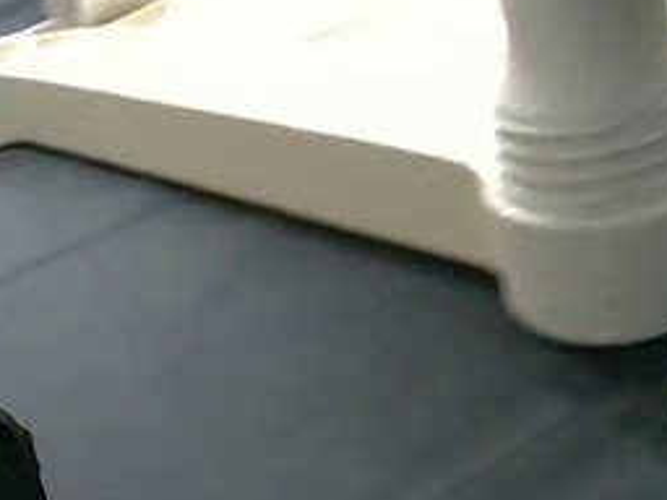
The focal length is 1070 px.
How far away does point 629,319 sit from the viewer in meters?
0.242

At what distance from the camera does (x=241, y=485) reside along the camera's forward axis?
23.6 centimetres

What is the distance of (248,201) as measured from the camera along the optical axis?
361 millimetres

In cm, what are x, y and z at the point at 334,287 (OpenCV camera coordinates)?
(0.1, 1.1, 29.9)

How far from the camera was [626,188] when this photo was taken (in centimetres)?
22.9

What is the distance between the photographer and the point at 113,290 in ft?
1.082

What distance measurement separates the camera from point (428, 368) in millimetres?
258

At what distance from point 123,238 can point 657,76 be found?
195 mm

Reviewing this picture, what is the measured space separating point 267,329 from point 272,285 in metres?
0.023

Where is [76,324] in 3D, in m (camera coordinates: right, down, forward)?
(-0.075, 0.022, 0.317)

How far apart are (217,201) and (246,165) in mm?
24

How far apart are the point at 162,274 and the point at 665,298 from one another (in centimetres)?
15.5

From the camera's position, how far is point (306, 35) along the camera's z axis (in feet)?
1.437

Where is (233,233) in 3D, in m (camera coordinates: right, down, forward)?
(-0.031, -0.005, 0.344)

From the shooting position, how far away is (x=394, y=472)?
22.8 cm

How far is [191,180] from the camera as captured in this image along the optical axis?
1.243 ft

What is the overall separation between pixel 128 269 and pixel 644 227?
0.169 m
